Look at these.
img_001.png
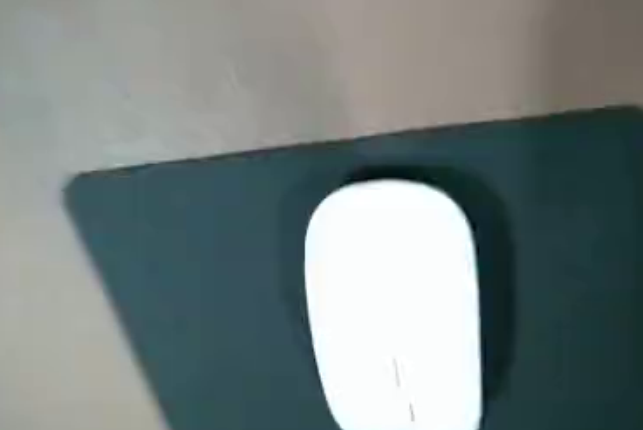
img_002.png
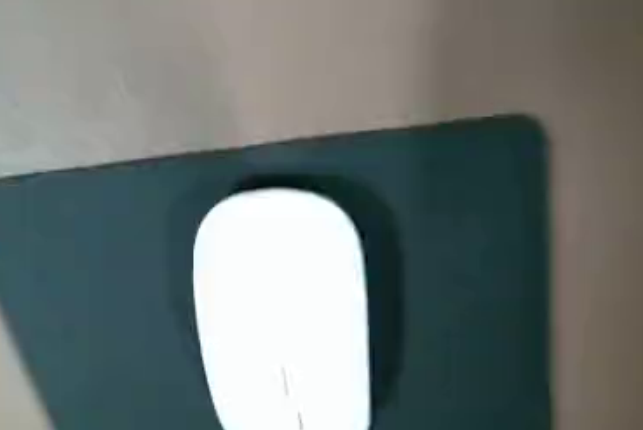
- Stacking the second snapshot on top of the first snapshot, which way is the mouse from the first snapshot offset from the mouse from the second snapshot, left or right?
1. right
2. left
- 1.
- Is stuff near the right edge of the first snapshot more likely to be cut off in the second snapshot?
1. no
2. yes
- 1.
